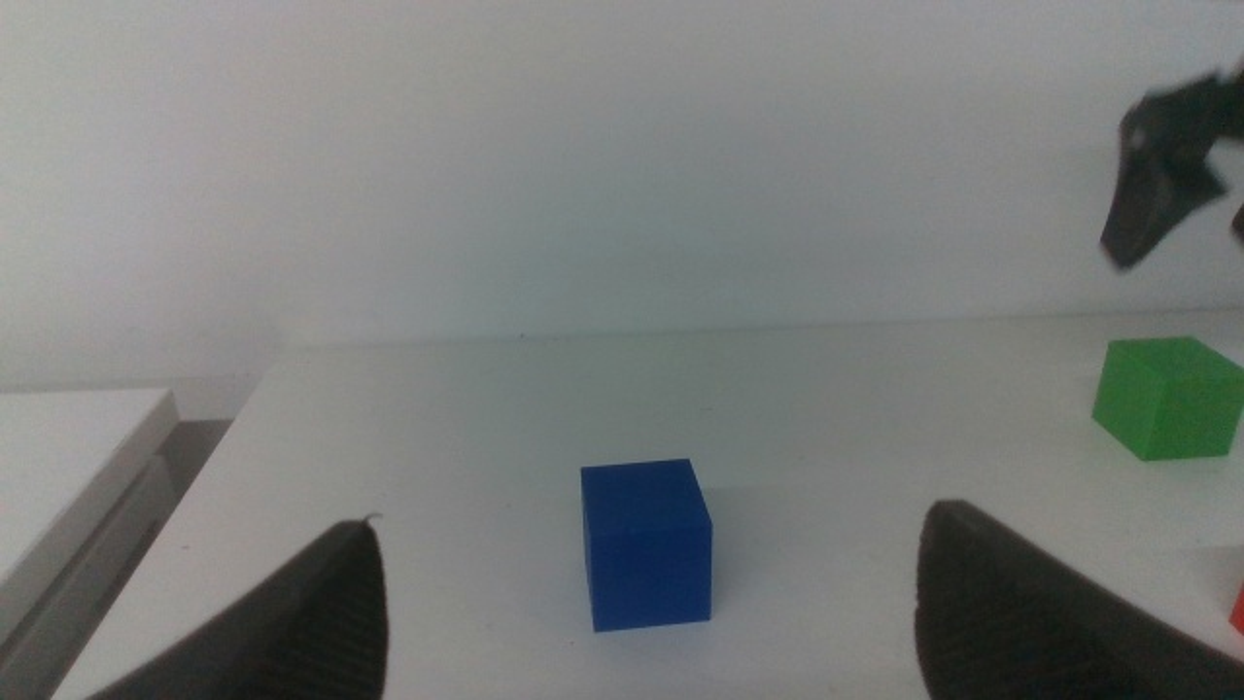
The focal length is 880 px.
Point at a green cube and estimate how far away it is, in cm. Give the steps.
Position in the image: (1169, 405)
Edges: (1168, 339), (1168, 457)
Span in pixels = 457 - 339 = 118 px
True span: about 6.5 cm
Distance from the camera = focal length * true span / span in pixels = 880 * 6.5 / 118 = 48.5 cm
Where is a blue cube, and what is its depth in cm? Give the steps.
Position in the image: (646, 512)
Edges: (641, 462), (655, 625)
Span in pixels = sqrt((655 - 641)^2 + (625 - 462)^2) = 164 px
True span: about 6.9 cm
Distance from the camera = focal length * true span / span in pixels = 880 * 6.9 / 164 = 37.0 cm
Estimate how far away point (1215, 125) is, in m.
0.366
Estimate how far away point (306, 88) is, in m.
0.560
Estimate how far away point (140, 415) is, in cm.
55.4
